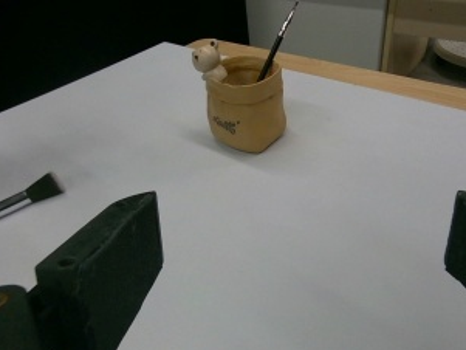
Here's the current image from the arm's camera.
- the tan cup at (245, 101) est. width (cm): 7.5
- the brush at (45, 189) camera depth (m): 0.326
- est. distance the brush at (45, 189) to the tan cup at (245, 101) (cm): 21.3
